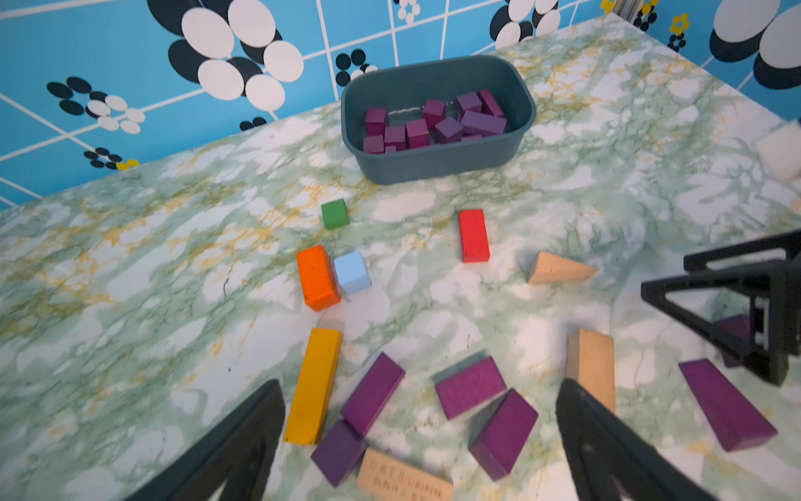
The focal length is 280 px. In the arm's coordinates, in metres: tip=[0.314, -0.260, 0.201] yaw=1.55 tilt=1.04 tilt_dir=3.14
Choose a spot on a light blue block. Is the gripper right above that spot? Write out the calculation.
Light blue block: pixel (348, 265)
Going straight down, the gripper lands at: (422, 414)
Error right in the picture ≈ -0.076 m
Error up in the picture ≈ 0.128 m
Picture right, in the arm's axes = (cos(yaw), sin(yaw)) = (cos(1.55), sin(1.55)) = (0.021, 1.000)
Picture up, in the arm's axes = (-sin(yaw), cos(yaw)) = (-1.000, 0.021)
Move = error right * picture right + error up * picture up = -0.076 * (0.021, 1.000) + 0.128 * (-1.000, 0.021) = (-0.130, -0.073) m
Goal = tip + move = (0.314, -0.260) + (-0.130, -0.073) = (0.184, -0.333) m
Distance to move = sqrt((-0.130)^2 + (-0.073)^2) = 0.149 m
Lined up (within 0.02 m)? 0.149 >= 0.02, so no
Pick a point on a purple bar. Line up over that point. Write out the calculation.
Purple bar: pixel (477, 385)
Going straight down, the gripper lands at: (422, 414)
Error right in the picture ≈ 0.051 m
Error up in the picture ≈ 0.020 m
Picture right, in the arm's axes = (cos(yaw), sin(yaw)) = (cos(1.55), sin(1.55)) = (0.021, 1.000)
Picture up, in the arm's axes = (-sin(yaw), cos(yaw)) = (-1.000, 0.021)
Move = error right * picture right + error up * picture up = 0.051 * (0.021, 1.000) + 0.020 * (-1.000, 0.021) = (-0.019, 0.051) m
Goal = tip + move = (0.314, -0.260) + (-0.019, 0.051) = (0.295, -0.209) m
Distance to move = sqrt((-0.019)^2 + 0.051^2) = 0.054 m
Lined up already (within 0.02 m)? 0.054 >= 0.02, so no
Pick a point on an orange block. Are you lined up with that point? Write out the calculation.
Orange block: pixel (318, 279)
Going straight down, the gripper lands at: (422, 414)
Error right in the picture ≈ -0.107 m
Error up in the picture ≈ 0.115 m
Picture right, in the arm's axes = (cos(yaw), sin(yaw)) = (cos(1.55), sin(1.55)) = (0.021, 1.000)
Picture up, in the arm's axes = (-sin(yaw), cos(yaw)) = (-1.000, 0.021)
Move = error right * picture right + error up * picture up = -0.107 * (0.021, 1.000) + 0.115 * (-1.000, 0.021) = (-0.117, -0.105) m
Goal = tip + move = (0.314, -0.260) + (-0.117, -0.105) = (0.197, -0.365) m
Distance to move = sqrt((-0.117)^2 + (-0.105)^2) = 0.157 m
Lined up (within 0.02 m)? 0.157 >= 0.02, so no
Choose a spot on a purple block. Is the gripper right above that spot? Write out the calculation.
Purple block: pixel (744, 430)
Going straight down, the gripper lands at: (422, 414)
Error right in the picture ≈ 0.251 m
Error up in the picture ≈ -0.015 m
Picture right, in the arm's axes = (cos(yaw), sin(yaw)) = (cos(1.55), sin(1.55)) = (0.021, 1.000)
Picture up, in the arm's axes = (-sin(yaw), cos(yaw)) = (-1.000, 0.021)
Move = error right * picture right + error up * picture up = 0.251 * (0.021, 1.000) + (-0.015) * (-1.000, 0.021) = (0.020, 0.251) m
Goal = tip + move = (0.314, -0.260) + (0.020, 0.251) = (0.334, -0.009) m
Distance to move = sqrt(0.020^2 + 0.251^2) = 0.252 m
Lined up (within 0.02 m)? 0.252 >= 0.02, so no
